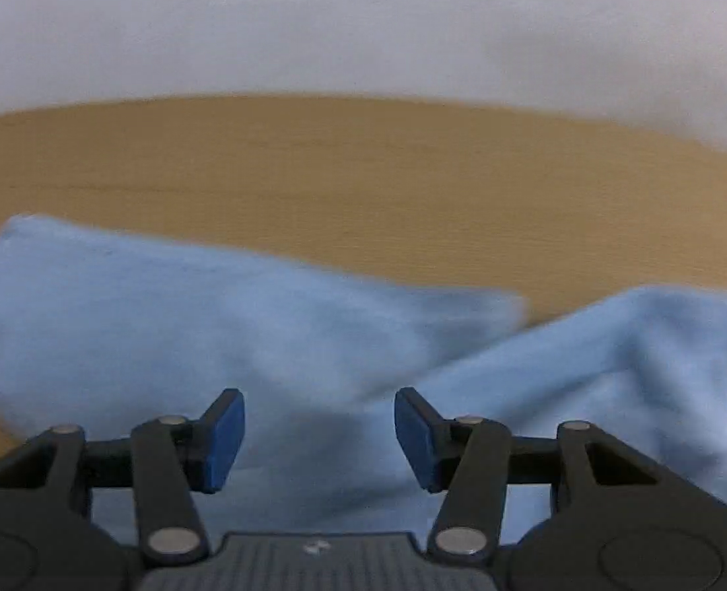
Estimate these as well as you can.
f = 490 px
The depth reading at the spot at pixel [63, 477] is 6.7 centimeters.
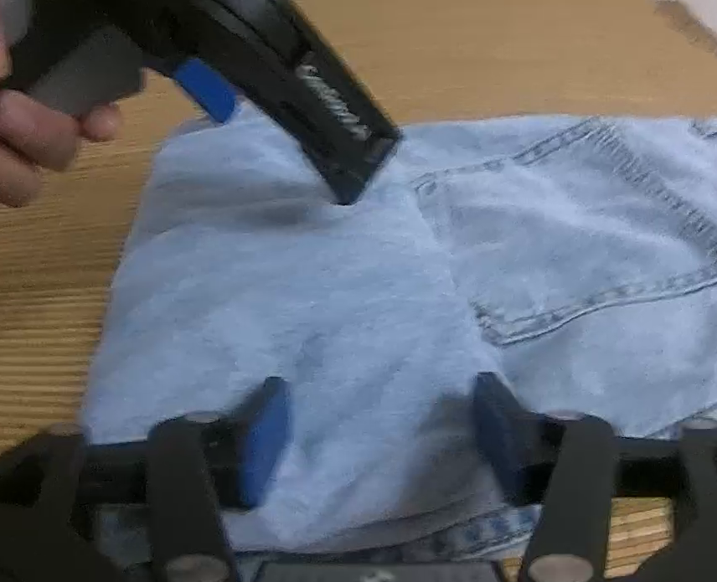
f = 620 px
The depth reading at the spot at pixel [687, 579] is 5.4 centimeters.
